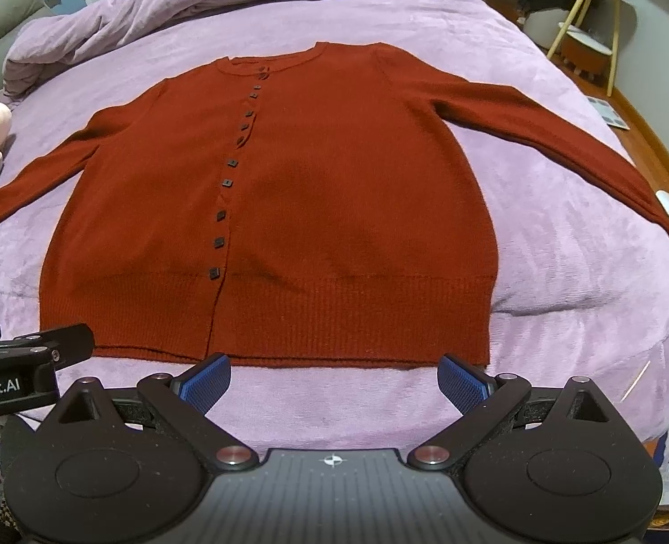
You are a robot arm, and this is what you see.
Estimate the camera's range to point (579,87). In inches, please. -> It's about 53.0 inches away.
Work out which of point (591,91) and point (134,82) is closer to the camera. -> Point (134,82), I think.
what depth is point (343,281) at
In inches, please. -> Point (343,281) sits about 10.4 inches away.
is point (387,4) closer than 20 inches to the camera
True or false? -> False
